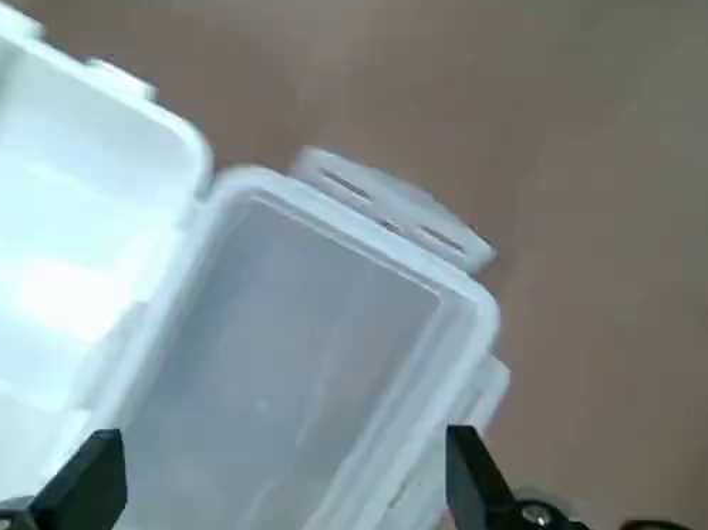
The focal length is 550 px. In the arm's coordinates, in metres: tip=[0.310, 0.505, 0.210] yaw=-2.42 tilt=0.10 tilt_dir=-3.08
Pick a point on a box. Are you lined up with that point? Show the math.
Box: at (20, 263)
Where the gripper would land: (283, 269)
Gap right in the picture ~ -0.159 m
Gap up in the picture ~ 0.010 m
Picture right, in the arm's axes = (cos(yaw), sin(yaw)) = (cos(-2.42), sin(-2.42)) = (-0.751, -0.661)
Picture up, in the arm's axes = (-sin(yaw), cos(yaw)) = (0.661, -0.751)
Move = gap right * picture right + gap up * picture up = -0.159 * (-0.751, -0.661) + 0.010 * (0.661, -0.751) = (0.126, 0.098) m
Goal = tip + move = (0.310, 0.505) + (0.126, 0.098) = (0.436, 0.603) m
Length of the move = sqrt(0.126**2 + 0.098**2) = 0.160 m
Lined up (within 0.02 m)? 0.160 >= 0.02, so no
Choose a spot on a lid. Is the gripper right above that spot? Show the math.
Lid: at (290, 350)
Where the gripper would land: (283, 269)
Gap right in the picture ~ 0.003 m
Gap up in the picture ~ -0.054 m
Picture right, in the arm's axes = (cos(yaw), sin(yaw)) = (cos(-2.42), sin(-2.42)) = (-0.751, -0.661)
Picture up, in the arm's axes = (-sin(yaw), cos(yaw)) = (0.661, -0.751)
Move = gap right * picture right + gap up * picture up = 0.003 * (-0.751, -0.661) + (-0.054) * (0.661, -0.751) = (-0.038, 0.039) m
Goal = tip + move = (0.310, 0.505) + (-0.038, 0.039) = (0.272, 0.544) m
Length of the move = sqrt((-0.038)**2 + 0.039**2) = 0.054 m
Lined up (within 0.02 m)? 0.054 >= 0.02, so no
